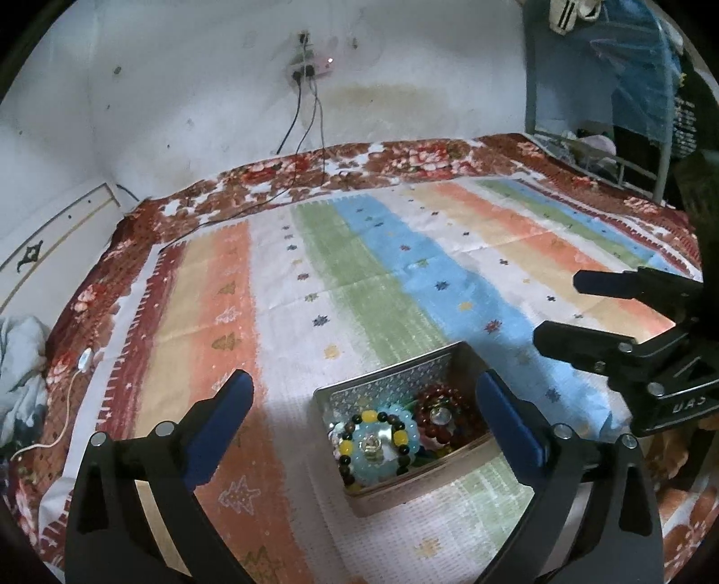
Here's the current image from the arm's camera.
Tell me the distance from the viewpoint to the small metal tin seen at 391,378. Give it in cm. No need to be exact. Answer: 22 cm
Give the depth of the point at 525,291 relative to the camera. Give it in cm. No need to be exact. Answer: 38 cm
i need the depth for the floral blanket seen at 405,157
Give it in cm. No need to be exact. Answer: 97 cm
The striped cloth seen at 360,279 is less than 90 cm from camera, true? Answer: yes
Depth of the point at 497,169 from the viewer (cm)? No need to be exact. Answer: 96 cm
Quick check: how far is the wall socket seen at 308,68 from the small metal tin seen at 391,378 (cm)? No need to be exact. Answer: 108 cm
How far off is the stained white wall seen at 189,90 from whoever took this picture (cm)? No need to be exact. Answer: 70 cm
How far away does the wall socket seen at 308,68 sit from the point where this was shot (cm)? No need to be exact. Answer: 75 cm
